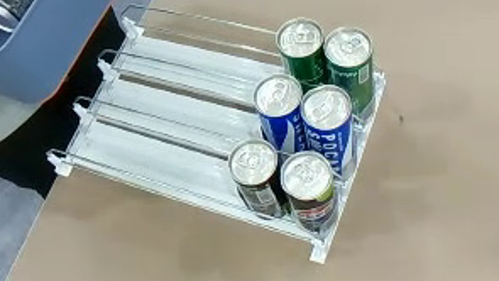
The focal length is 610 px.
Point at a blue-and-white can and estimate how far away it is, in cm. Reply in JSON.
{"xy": [325, 105], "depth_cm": 60.4}
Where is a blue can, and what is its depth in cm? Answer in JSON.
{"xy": [276, 97], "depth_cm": 62.1}
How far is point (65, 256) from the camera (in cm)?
75.2
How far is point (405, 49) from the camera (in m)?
0.775
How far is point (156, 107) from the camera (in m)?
0.809
